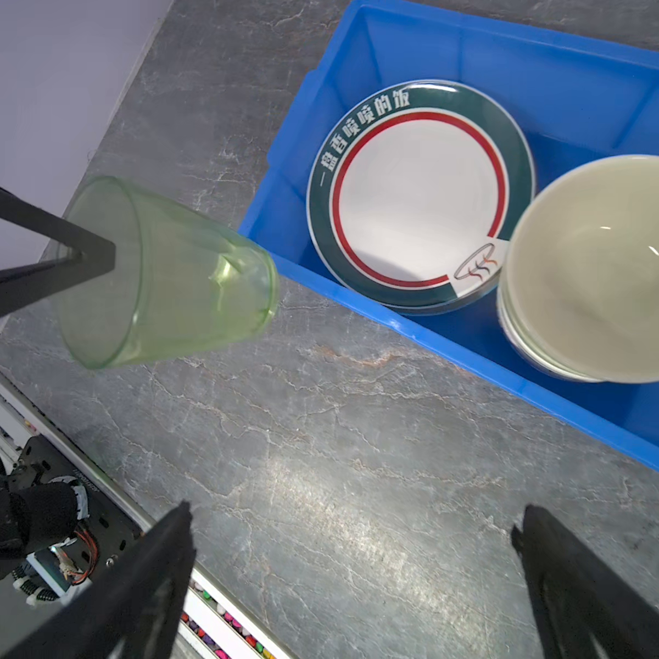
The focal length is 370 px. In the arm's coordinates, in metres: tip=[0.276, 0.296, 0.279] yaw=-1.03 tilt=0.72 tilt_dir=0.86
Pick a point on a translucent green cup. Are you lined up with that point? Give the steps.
Translucent green cup: pixel (188, 294)
Going straight down, the gripper lands at: (429, 434)
Gap right in the image ≈ -0.089 m
Gap up in the image ≈ 0.075 m
Image right, in the arm's axes = (cos(yaw), sin(yaw)) = (cos(-1.03), sin(-1.03)) = (0.515, -0.857)
Image up, in the arm's axes = (-sin(yaw), cos(yaw)) = (0.857, 0.515)
Move = gap right × image right + gap up × image up = -0.089 × (0.515, -0.857) + 0.075 × (0.857, 0.515) = (0.018, 0.115) m
Target = tip + move = (0.276, 0.296) + (0.018, 0.115) = (0.294, 0.411) m
Distance to move = √(0.018² + 0.115²) = 0.116 m
Lined up (within 0.02 m)? 0.116 ≥ 0.02, so no
